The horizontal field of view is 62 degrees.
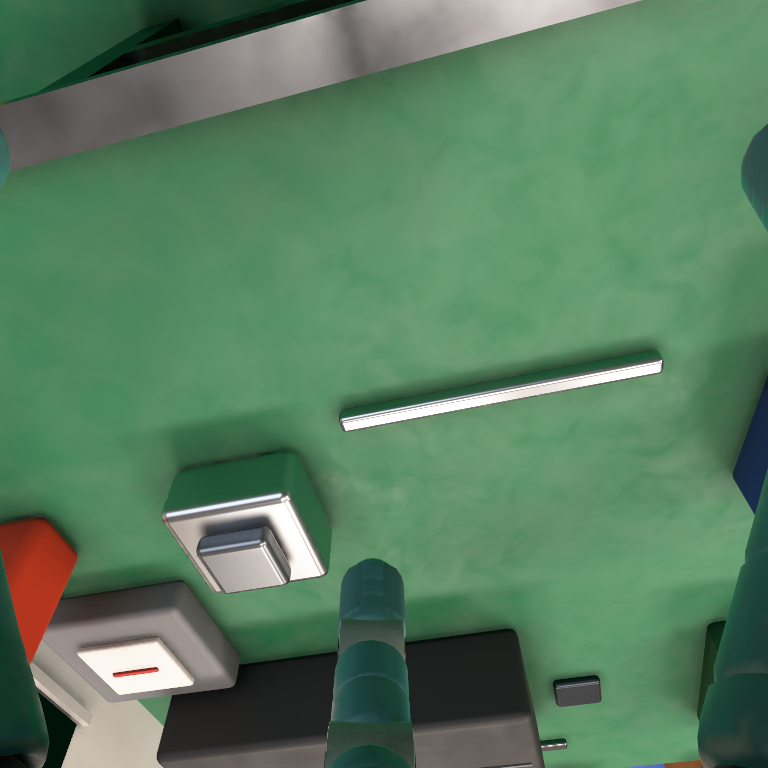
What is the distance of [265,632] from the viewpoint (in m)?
0.63

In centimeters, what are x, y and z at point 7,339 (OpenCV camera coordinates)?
(-24.6, -2.9, 41.8)

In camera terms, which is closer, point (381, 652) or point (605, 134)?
point (381, 652)

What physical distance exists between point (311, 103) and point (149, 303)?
0.530 feet

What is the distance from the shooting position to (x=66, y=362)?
42.9 centimetres

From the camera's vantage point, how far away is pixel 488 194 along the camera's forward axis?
1.174 feet

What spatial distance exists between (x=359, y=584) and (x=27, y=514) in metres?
0.45

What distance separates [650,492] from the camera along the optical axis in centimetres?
50.9

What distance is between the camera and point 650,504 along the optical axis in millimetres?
518

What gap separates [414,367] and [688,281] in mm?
179

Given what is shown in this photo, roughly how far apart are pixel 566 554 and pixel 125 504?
0.37 metres

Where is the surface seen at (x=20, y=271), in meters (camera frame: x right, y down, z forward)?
(-0.220, -0.068, 0.387)

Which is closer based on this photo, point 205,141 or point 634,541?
point 205,141

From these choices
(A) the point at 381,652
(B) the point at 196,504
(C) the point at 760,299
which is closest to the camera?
(A) the point at 381,652

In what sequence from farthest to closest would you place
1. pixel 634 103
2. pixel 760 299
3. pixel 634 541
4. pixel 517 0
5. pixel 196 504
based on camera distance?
pixel 634 541
pixel 196 504
pixel 760 299
pixel 634 103
pixel 517 0

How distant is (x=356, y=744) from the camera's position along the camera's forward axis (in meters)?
0.13

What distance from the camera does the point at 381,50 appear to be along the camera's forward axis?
30.2cm

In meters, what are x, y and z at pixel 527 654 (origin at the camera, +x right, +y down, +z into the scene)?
(0.148, 0.279, 0.659)

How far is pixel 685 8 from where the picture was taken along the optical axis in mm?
302

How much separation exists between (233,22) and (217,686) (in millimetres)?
748

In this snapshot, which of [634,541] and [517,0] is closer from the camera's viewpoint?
[517,0]

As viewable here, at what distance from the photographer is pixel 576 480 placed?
19.69 inches

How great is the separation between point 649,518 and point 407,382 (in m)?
0.25
